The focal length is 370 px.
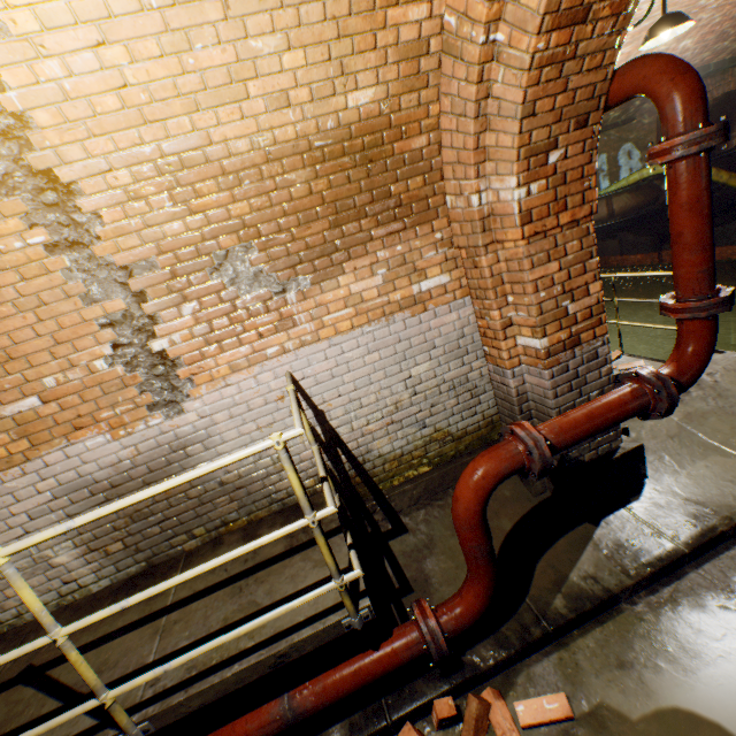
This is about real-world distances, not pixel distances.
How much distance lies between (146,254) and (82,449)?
5.35 feet

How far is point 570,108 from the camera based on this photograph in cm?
243

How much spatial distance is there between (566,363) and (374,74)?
8.55 feet

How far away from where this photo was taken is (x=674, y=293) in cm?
257

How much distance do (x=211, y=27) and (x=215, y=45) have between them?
0.26 ft

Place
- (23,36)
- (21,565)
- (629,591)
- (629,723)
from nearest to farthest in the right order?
(23,36) < (629,723) < (629,591) < (21,565)

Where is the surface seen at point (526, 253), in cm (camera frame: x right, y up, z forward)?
(120, 87, 280)

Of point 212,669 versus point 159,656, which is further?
point 159,656

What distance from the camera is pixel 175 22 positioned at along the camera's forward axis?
190cm

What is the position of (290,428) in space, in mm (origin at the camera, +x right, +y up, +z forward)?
(-702, -546, 3326)

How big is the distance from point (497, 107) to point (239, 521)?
3.87 metres

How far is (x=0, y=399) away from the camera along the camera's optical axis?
8.78ft

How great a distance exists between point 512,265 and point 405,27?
1.74 metres

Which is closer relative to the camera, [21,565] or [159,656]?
[159,656]

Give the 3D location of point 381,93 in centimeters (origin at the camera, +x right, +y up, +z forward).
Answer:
(9, 190, 255)

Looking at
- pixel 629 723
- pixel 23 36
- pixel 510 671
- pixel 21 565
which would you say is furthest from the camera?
pixel 21 565

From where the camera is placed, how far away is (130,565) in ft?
10.6

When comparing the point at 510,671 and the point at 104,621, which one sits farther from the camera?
the point at 104,621

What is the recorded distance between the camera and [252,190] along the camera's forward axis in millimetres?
2629

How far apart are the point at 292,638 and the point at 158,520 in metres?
1.73

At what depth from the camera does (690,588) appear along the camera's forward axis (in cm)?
268

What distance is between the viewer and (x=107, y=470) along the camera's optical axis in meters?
3.00

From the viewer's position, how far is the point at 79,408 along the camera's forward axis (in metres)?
2.84
